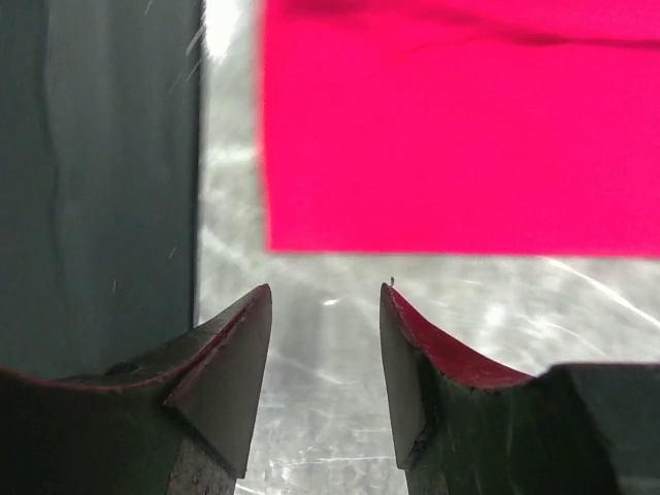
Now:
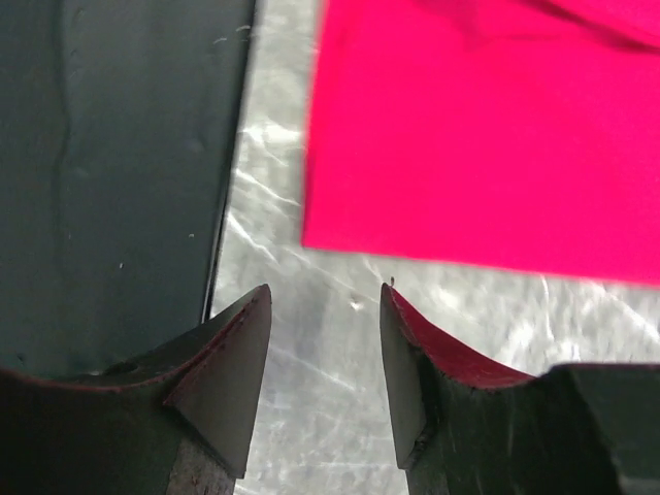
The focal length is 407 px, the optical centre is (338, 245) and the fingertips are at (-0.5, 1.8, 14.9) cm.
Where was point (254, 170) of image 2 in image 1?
[220, 188]
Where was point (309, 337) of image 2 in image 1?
[291, 336]
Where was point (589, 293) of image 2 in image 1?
[550, 269]
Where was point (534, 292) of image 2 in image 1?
[497, 273]
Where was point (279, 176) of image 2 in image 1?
[243, 191]
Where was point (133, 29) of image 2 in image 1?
[102, 78]
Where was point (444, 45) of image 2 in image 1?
[369, 58]
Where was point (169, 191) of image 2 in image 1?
[149, 213]
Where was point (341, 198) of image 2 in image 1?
[300, 205]
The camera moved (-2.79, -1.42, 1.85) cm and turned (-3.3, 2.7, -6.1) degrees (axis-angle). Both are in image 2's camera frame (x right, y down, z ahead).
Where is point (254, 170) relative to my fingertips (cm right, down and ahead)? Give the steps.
In image 1: (220, 188)
Lens distortion: small
Without the rotation = (220, 188) rotated by (3.3, -2.7, 6.1) degrees = (206, 149)
Parallax in x = 206 − 254 = -48 px
Pixels from centre = 206 − 338 = -132 px
Depth = (focal length × move right − pixels from centre × move ahead) ÷ parallax = (407 × (-2.79) − (-132) × 1.85) ÷ (-48) = (-1135.53 − (-244.2)) ÷ (-48) = -891.33 ÷ (-48) = 18.6 cm
Right of the camera = (x − centre x) × depth ÷ focal length = (254 − 338) × 18.6 ÷ 407 = -3.8 cm
Down from the camera = (y − centre y) × depth ÷ focal length = (170 − 245) × 18.6 ÷ 407 = -3.4 cm
From the fingertips = (right, down, depth) − fingertips = (-3.8, -3.4, 18.6) − (-0.5, 1.8, 14.9) = (-3.3, -5.2, 3.7) cm
Between the fingers? no
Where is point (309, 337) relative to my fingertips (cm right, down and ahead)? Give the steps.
In image 1: (291, 336)
Lens distortion: small
Without the rotation = (291, 336) rotated by (3.3, -2.7, 6.1) degrees = (264, 306)
Parallax in x = 264 − 309 = -45 px
Pixels from centre = 264 − 338 = -74 px
Depth = (focal length × move right − pixels from centre × move ahead) ÷ parallax = (407 × (-2.79) − (-74) × 1.85) ÷ (-45) = (-1135.53 − (-136.9)) ÷ (-45) = -998.63 ÷ (-45) = 22.2 cm
Right of the camera = (x − centre x) × depth ÷ focal length = (309 − 338) × 22.2 ÷ 407 = -1.6 cm
Down from the camera = (y − centre y) × depth ÷ focal length = (337 − 245) × 22.2 ÷ 407 = 5.0 cm
From the fingertips = (right, down, depth) − fingertips = (-1.6, 5.0, 22.2) − (-0.5, 1.8, 14.9) = (-1.1, 3.2, 7.3) cm
Between the fingers? no
